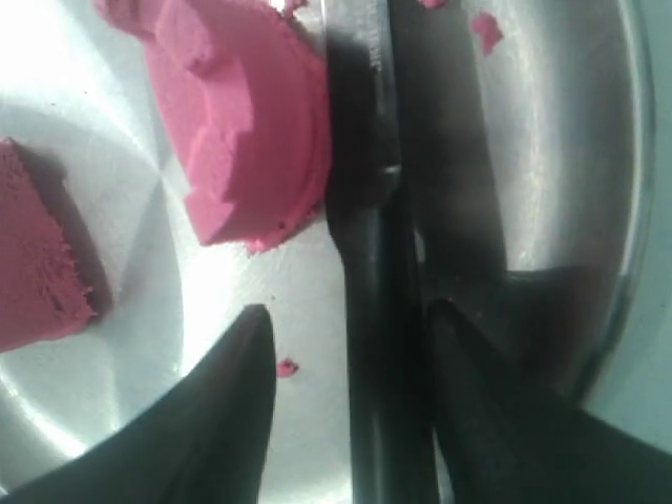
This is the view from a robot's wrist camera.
Checking: how far is the knife seen at (362,156) from my camera right now? (Unit: centimeters) Round it. Just the number.
Answer: 11
Between the spot at pixel (332,458) and the spot at pixel (644,315), which is further from where the shot was taken?
Answer: spot at pixel (332,458)
How much distance separates the camera from the spot at pixel (104,322)? (Unit: centimeters) Round it. Just the number.
Answer: 17
Pick the farther one: the spot at pixel (425,391) or the spot at pixel (627,425).
Answer: spot at pixel (627,425)
How far does the camera sit from the spot at pixel (360,169)? (Unit: centimeters) Round it. Just the number.
Answer: 11
Estimate the camera's range to the spot at pixel (473,247). (Unit: centimeters) Round it. Just the number.
Answer: 13
